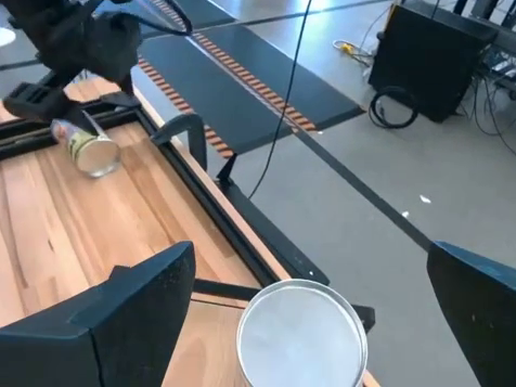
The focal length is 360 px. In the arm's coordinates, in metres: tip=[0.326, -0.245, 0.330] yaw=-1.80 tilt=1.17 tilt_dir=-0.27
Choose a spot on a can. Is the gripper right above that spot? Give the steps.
Can: at (301, 343)
Going straight down, the gripper lands at: (285, 365)
Offset right in the picture ≈ 0.009 m
Offset up in the picture ≈ 0.011 m
Picture right, in the arm's axes = (cos(yaw), sin(yaw)) = (cos(-1.80), sin(-1.80)) = (-0.227, -0.974)
Picture up, in the arm's axes = (-sin(yaw), cos(yaw)) = (0.974, -0.227)
Move = offset right × picture right + offset up × picture up = 0.009 × (-0.227, -0.974) + 0.011 × (0.974, -0.227) = (0.009, -0.011) m
Goal = tip + move = (0.326, -0.245) + (0.009, -0.011) = (0.335, -0.256) m
Distance to move = √(0.009² + (-0.011)²) = 0.014 m
Lined up (within 0.02 m)? 0.014 < 0.02, so yes
